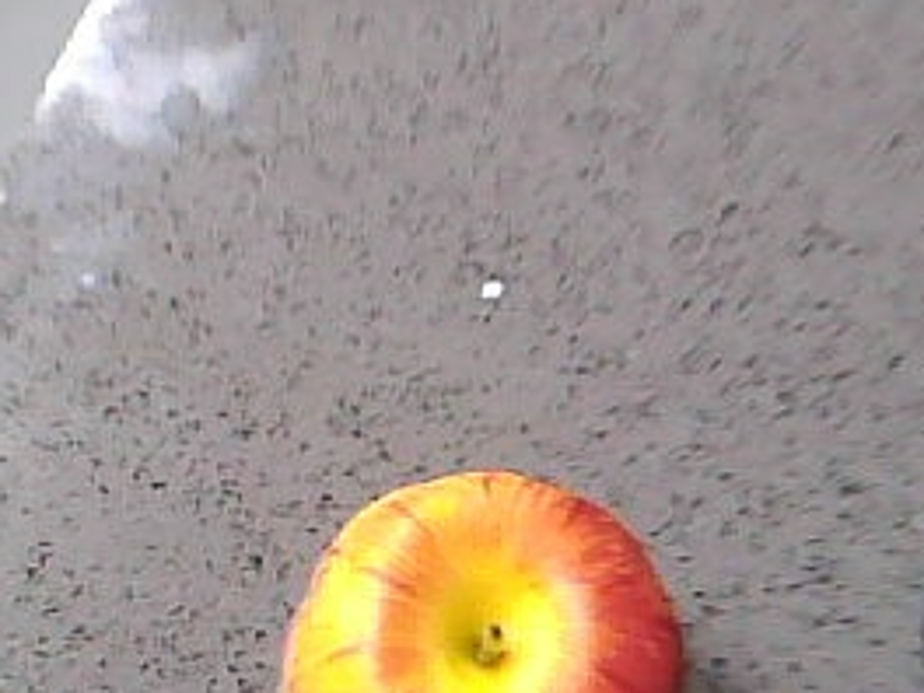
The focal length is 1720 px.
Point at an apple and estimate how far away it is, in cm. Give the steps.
Pixel: (484, 642)
Edges: (281, 691), (680, 691)
Apparent size = 680 − 281 = 399 px
Physical size ≈ 6.9 cm
Distance = focal length × physical size / apparent size = 1720 × 6.9 / 399 = 29.7 cm
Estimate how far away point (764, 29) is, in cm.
48.6
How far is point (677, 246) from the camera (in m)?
0.434
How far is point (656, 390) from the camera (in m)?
0.405
